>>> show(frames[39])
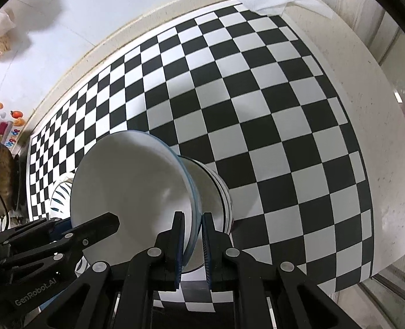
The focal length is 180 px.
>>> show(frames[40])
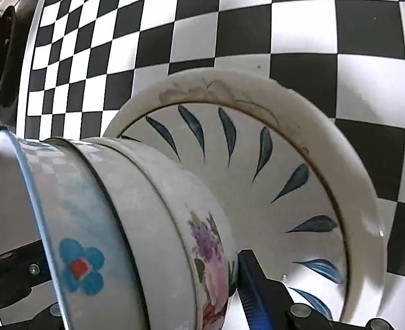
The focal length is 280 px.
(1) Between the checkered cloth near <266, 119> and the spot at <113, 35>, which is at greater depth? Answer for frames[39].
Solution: The spot at <113, 35>, I'd say.
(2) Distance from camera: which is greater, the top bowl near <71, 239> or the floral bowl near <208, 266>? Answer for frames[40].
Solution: That's the floral bowl.
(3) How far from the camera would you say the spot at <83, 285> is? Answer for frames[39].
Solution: I'd say 4.5 cm.
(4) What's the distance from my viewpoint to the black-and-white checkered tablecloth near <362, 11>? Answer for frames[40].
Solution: The camera is 13.6 cm from the black-and-white checkered tablecloth near <362, 11>.
